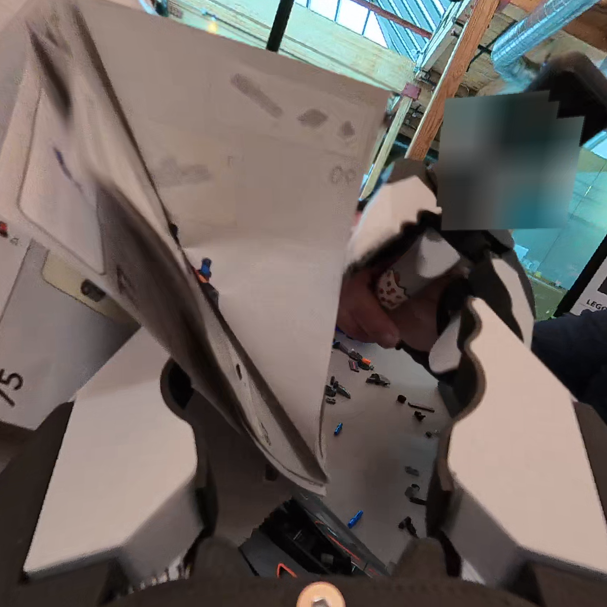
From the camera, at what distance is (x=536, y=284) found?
12.209ft

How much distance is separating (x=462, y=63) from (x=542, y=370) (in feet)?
14.572

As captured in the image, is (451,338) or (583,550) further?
(451,338)

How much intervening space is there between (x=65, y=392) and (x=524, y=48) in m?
4.492

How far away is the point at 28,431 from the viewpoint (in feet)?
0.348

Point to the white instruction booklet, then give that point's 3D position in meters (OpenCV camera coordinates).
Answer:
(209, 196), at (-0.023, -0.026, 0.103)

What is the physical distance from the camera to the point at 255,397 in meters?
0.117

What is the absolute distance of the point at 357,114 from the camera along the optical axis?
99 millimetres

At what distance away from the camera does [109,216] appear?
0.289ft

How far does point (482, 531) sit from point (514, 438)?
0.81 inches

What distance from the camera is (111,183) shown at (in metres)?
0.091

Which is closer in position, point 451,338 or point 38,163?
point 38,163

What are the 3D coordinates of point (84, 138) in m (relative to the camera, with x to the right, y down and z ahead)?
(-0.045, -0.034, 0.088)

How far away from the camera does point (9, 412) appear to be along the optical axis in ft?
0.339

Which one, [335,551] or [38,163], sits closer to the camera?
[38,163]

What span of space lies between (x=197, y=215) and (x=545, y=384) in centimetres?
9.2

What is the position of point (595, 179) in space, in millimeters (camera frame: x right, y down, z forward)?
(2506, -1036, 3327)

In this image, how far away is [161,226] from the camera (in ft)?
0.332
